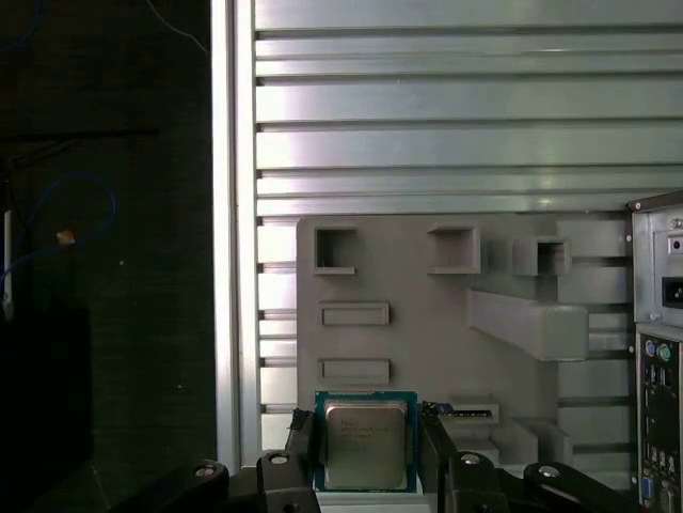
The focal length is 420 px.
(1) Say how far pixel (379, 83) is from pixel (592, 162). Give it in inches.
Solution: 7.7 inches.
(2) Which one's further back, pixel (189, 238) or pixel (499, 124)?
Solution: Pixel (189, 238).
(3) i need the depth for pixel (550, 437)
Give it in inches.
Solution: 12.9 inches.
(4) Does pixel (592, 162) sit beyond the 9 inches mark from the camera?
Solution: Yes.
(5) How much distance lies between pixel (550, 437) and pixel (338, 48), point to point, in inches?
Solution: 14.3 inches.
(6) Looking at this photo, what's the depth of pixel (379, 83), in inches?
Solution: 14.2 inches.
